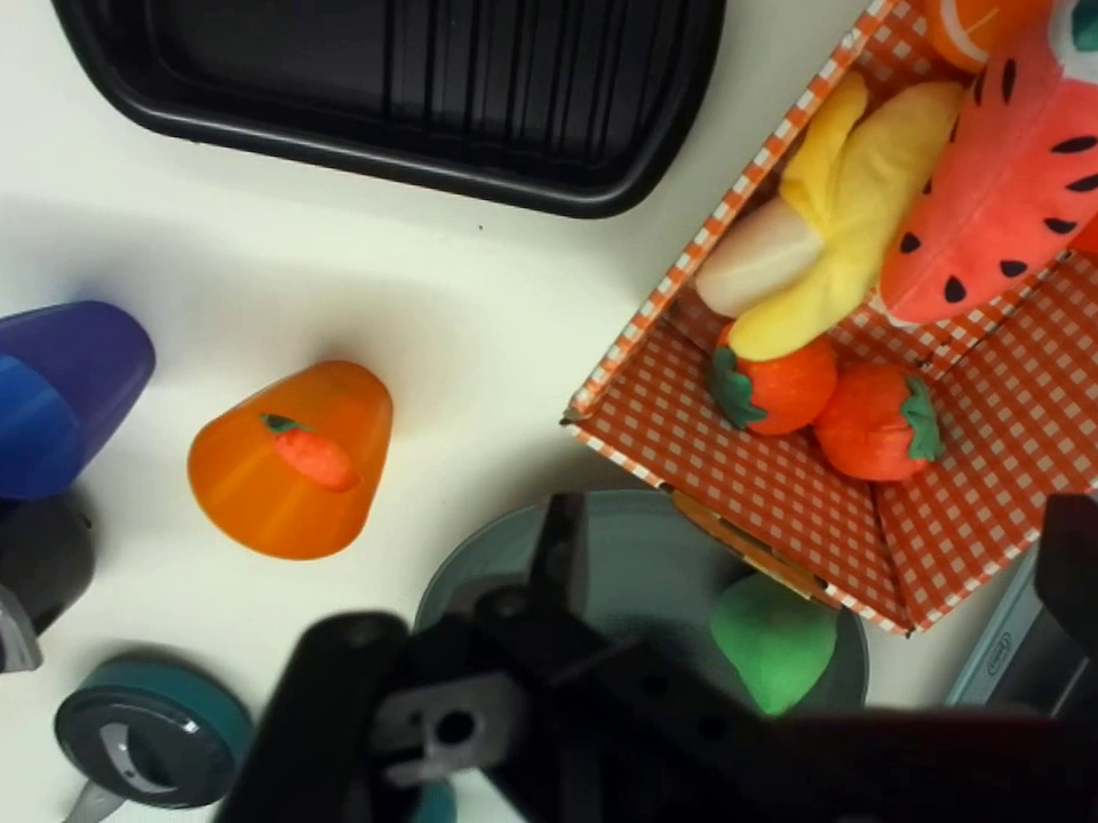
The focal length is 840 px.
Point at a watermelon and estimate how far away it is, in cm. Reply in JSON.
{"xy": [1068, 89], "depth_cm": 21.8}
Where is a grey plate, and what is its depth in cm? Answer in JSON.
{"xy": [661, 569], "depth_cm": 46.0}
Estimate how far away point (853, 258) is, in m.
0.312
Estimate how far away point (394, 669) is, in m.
0.102
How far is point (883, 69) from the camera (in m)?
0.332
